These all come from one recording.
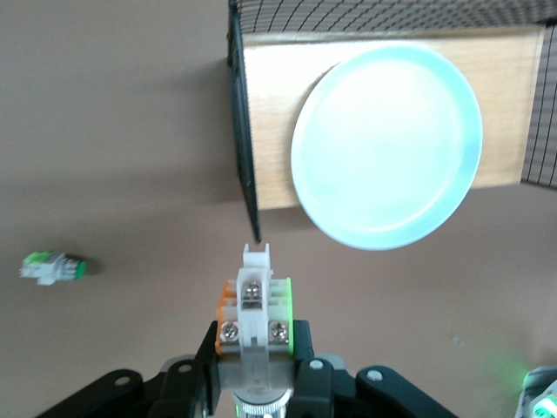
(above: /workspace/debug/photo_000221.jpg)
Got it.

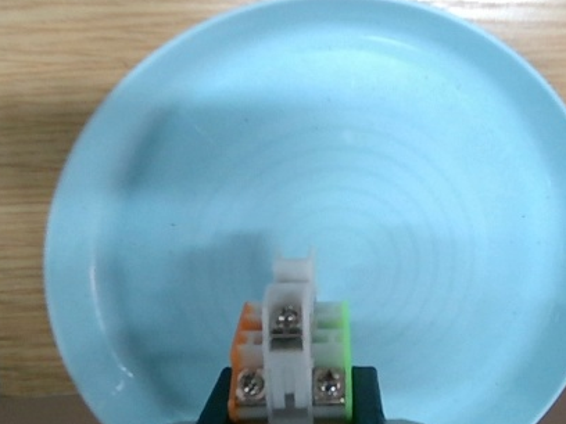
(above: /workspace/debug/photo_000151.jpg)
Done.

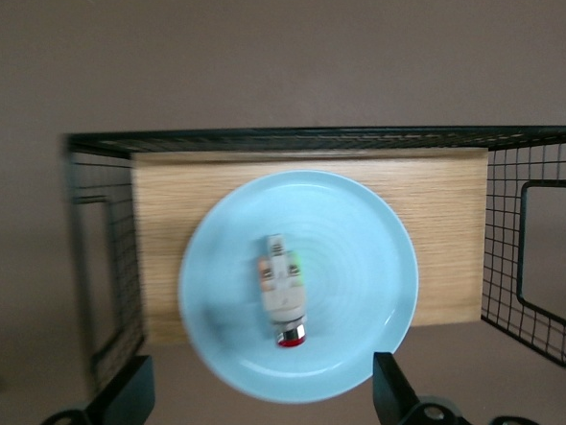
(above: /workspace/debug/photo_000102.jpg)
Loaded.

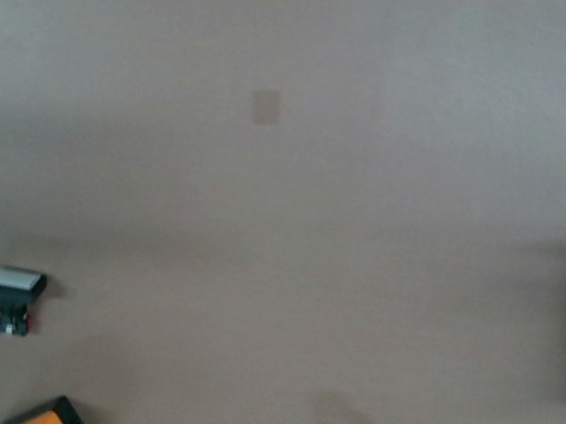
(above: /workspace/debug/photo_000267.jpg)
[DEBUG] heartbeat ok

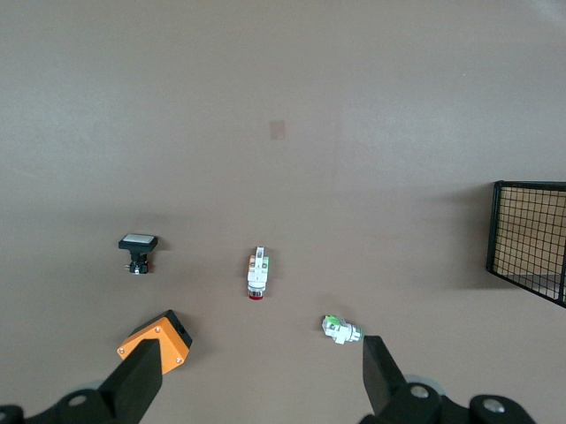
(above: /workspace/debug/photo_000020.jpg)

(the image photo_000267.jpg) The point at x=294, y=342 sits 565 mm from the camera.
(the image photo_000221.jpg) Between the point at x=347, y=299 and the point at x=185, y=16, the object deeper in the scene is the point at x=347, y=299.
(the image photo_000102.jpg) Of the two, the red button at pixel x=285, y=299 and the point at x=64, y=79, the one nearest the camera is the red button at pixel x=285, y=299.
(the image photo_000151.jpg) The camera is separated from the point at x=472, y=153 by 178 mm.
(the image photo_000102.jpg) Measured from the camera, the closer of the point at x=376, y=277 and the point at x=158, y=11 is the point at x=376, y=277.
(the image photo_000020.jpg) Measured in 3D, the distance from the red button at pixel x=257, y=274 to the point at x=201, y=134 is 235 mm.
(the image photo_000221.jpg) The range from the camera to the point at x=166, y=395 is 96 mm.
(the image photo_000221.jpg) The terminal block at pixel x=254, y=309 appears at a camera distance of 131 mm.
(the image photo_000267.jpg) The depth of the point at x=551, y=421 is 590 mm.
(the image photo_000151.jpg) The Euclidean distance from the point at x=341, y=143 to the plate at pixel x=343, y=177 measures 12 mm.
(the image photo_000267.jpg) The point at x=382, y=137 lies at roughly 526 mm from the camera.
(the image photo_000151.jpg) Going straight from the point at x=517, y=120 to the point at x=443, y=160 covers 28 mm.
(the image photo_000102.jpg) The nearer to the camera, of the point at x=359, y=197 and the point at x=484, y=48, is the point at x=359, y=197.
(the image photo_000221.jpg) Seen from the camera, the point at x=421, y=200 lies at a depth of 339 mm.
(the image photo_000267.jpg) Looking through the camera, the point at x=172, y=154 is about 525 mm away.
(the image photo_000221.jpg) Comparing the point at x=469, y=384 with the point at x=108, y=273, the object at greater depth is the point at x=469, y=384.
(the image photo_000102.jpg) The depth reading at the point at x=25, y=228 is 431 mm.
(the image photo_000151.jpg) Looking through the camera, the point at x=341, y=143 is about 178 mm away.
